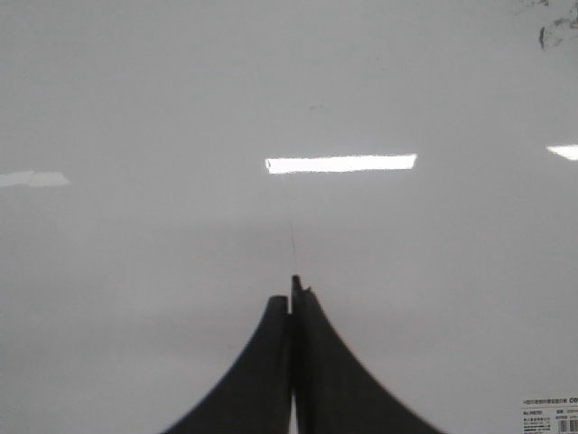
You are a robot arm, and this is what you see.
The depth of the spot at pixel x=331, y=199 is 30.6 cm.
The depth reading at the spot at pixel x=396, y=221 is 30.3 cm.
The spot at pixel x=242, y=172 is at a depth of 31.0 cm.
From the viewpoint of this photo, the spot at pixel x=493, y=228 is 29.9 cm away.
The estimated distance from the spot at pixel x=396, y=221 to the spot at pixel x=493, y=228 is 6.4 cm.
